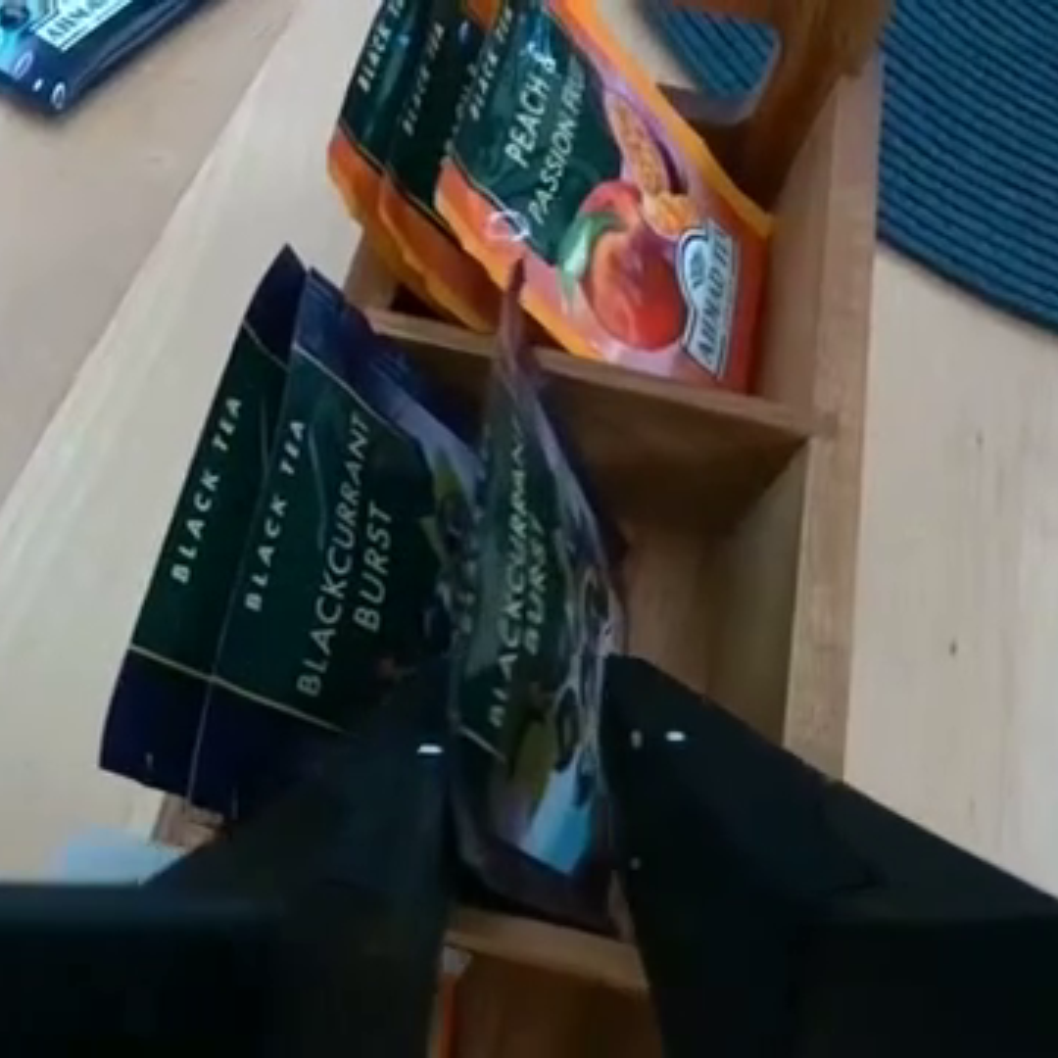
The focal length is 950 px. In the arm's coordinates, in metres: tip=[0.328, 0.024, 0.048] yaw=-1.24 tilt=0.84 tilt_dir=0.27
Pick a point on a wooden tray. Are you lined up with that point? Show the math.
Wooden tray: pixel (818, 324)
Going straight down, the gripper lands at: (516, 703)
Error right in the picture ≈ 0.050 m
Error up in the picture ≈ 0.061 m
Picture right, in the arm's axes = (cos(yaw), sin(yaw)) = (cos(-1.24), sin(-1.24)) = (0.325, -0.946)
Picture up, in the arm's axes = (-sin(yaw), cos(yaw)) = (0.946, 0.325)
Move = error right · picture right + error up · picture up = 0.050 · (0.325, -0.946) + 0.061 · (0.946, 0.325) = (0.074, -0.027) m
New position = tip + move = (0.328, 0.024) + (0.074, -0.027) = (0.402, -0.003) m
Distance to move = √(0.074² + (-0.027)²) = 0.079 m
Lined up (within 0.02 m)? 0.079 ≥ 0.02, so no
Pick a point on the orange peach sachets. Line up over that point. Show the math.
Orange peach sachets: pixel (612, 192)
Going straight down, the gripper lands at: (516, 703)
Error right in the picture ≈ 0.020 m
Error up in the picture ≈ 0.086 m
Picture right, in the arm's axes = (cos(yaw), sin(yaw)) = (cos(-1.24), sin(-1.24)) = (0.325, -0.946)
Picture up, in the arm's axes = (-sin(yaw), cos(yaw)) = (0.946, 0.325)
Move = error right · picture right + error up · picture up = 0.020 · (0.325, -0.946) + 0.086 · (0.946, 0.325) = (0.088, 0.009) m
New position = tip + move = (0.328, 0.024) + (0.088, 0.009) = (0.416, 0.033) m
Distance to move = √(0.088² + 0.009²) = 0.088 m
Lined up before the move (within 0.02 m)? 0.088 ≥ 0.02, so no
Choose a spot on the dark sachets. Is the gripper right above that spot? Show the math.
Dark sachets: pixel (289, 542)
Going straight down, the gripper lands at: (516, 703)
Error right in the picture ≈ -0.026 m
Error up in the picture ≈ 0.015 m
Picture right, in the arm's axes = (cos(yaw), sin(yaw)) = (cos(-1.24), sin(-1.24)) = (0.325, -0.946)
Picture up, in the arm's axes = (-sin(yaw), cos(yaw)) = (0.946, 0.325)
Move = error right · picture right + error up · picture up = -0.026 · (0.325, -0.946) + 0.015 · (0.946, 0.325) = (0.006, 0.029) m
New position = tip + move = (0.328, 0.024) + (0.006, 0.029) = (0.334, 0.053) m
Distance to move = √(0.006² + 0.029²) = 0.030 m
Lined up (within 0.02 m)? 0.030 ≥ 0.02, so no
